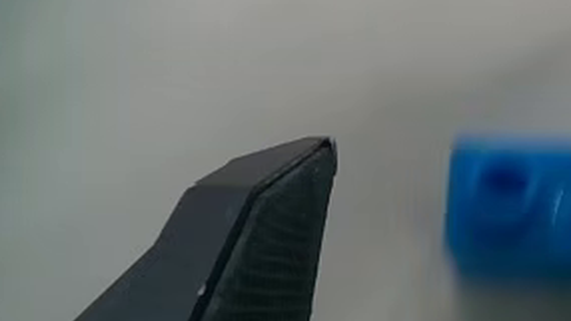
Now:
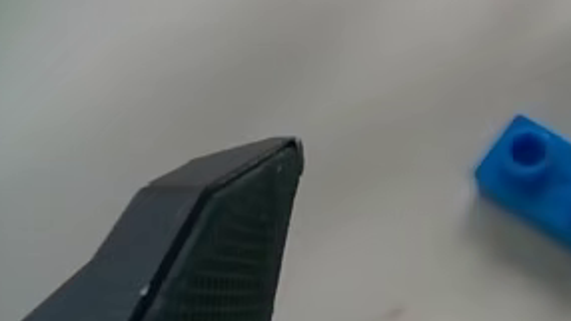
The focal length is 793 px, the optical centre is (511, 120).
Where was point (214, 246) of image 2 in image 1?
on the gripper
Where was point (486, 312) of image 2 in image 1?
out of view
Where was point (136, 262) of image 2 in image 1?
on the gripper
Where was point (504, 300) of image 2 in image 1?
out of view
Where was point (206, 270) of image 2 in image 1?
on the gripper
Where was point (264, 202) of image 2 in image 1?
on the gripper
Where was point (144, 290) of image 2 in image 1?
on the gripper
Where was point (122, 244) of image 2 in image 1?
on the gripper
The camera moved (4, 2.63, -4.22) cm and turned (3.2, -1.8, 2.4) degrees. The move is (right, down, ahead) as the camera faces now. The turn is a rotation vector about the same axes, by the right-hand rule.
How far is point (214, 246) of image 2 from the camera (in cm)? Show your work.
In image 1: it moves with the camera, so can't triangulate
Estimated depth ~ 7.3 cm
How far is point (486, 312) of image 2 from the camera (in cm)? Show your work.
In image 1: out of view, so can't triangulate
Estimated depth ~ 14.5 cm
